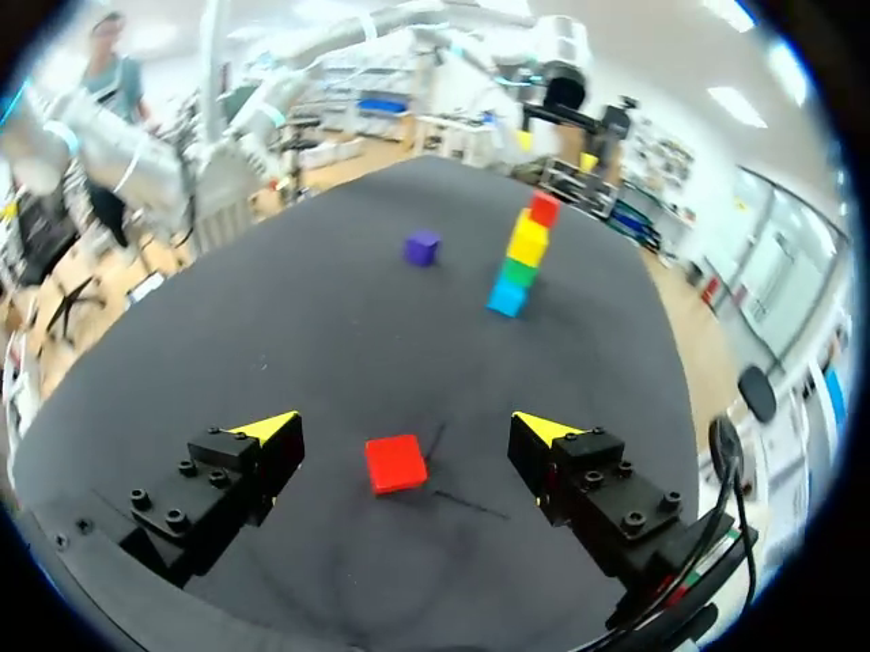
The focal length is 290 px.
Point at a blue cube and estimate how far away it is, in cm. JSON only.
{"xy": [509, 298], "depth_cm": 29.1}
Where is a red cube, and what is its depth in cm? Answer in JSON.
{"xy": [397, 465], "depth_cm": 14.7}
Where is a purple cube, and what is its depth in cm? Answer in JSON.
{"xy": [422, 247], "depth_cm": 32.1}
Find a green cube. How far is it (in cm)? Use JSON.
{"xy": [521, 275], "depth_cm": 28.3}
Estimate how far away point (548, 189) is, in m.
3.330
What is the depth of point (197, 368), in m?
0.187
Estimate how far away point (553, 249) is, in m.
0.454
